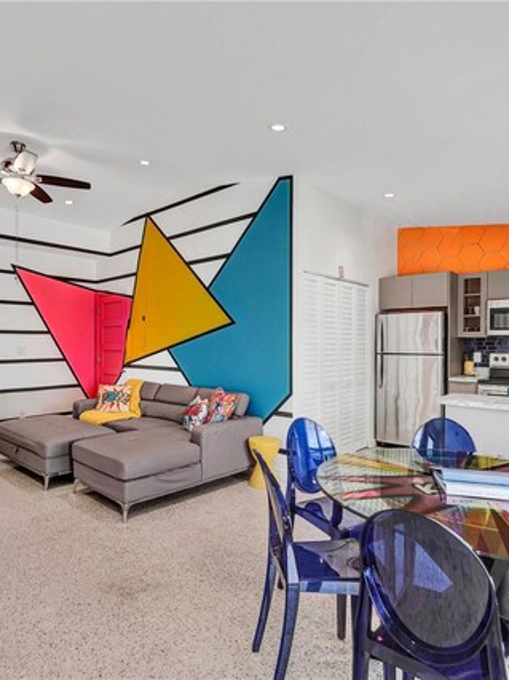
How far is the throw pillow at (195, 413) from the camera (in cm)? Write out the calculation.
Edge pixels: (201, 396), (188, 430)
True size ≈ 37.3 cm
Apparent size = √((201 − 188)² + (430 − 396)²) = 36 px
Focal length ≈ 450 px
Distance from the camera = focal length × true size / apparent size = 450 × 37.3 / 36 = 466.2 cm
